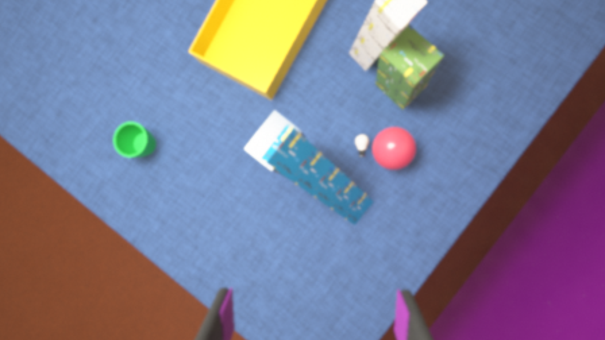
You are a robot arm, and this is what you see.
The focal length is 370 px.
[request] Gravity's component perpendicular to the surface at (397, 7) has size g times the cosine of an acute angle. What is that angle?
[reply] 12°
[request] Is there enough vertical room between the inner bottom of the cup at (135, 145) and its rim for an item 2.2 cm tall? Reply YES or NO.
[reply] YES
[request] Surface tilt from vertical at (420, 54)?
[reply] 90°
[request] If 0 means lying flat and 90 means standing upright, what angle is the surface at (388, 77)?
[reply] 90°
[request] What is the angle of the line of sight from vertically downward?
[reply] 10°
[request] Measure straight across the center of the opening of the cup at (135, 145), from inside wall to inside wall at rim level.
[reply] 5.3 cm
